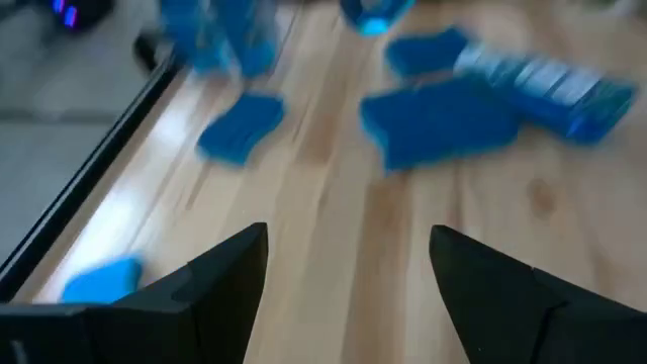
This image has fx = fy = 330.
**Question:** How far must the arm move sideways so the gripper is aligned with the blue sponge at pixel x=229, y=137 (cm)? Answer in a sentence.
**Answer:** The horizontal offset in the image from the tool tip to the blue sponge at pixel x=229, y=137 is 12.2 centimeters left.

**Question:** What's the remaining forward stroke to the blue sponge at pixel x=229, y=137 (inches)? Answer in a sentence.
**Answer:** The forward offset of the blue sponge at pixel x=229, y=137 from the gripper's fingertips along the gripper's pointing direction is 10.9 inches.

